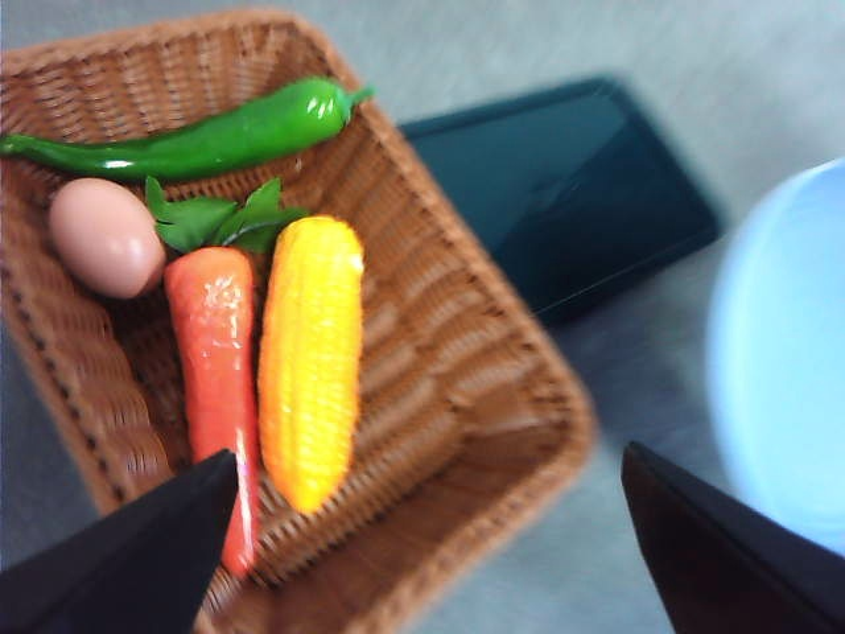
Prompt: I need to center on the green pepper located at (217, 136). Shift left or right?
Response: left

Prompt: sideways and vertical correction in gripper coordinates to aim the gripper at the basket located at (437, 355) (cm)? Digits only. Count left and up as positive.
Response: -0.2, -6.2

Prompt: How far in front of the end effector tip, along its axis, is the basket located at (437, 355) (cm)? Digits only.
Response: 19.2

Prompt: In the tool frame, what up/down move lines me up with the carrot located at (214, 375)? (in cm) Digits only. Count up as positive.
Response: -4.4

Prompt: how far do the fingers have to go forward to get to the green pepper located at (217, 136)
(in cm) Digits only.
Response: 21.7

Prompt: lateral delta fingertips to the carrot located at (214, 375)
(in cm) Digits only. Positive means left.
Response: +9.6

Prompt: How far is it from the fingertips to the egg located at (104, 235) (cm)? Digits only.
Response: 21.2

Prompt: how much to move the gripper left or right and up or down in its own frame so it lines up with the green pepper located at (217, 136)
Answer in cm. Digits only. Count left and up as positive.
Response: +11.1, +5.0

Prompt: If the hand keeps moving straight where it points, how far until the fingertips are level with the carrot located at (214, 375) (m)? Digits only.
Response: 0.131

